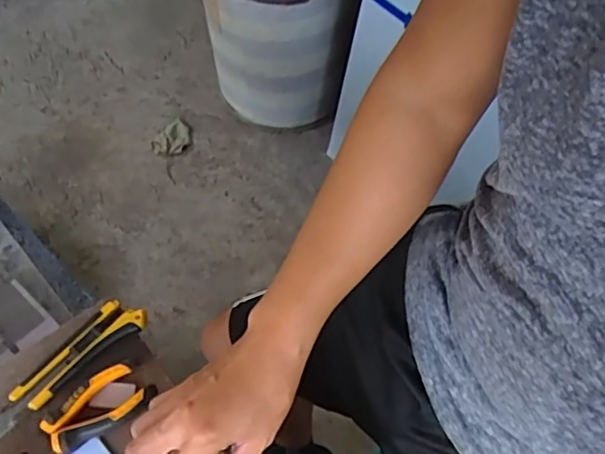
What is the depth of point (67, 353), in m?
0.56
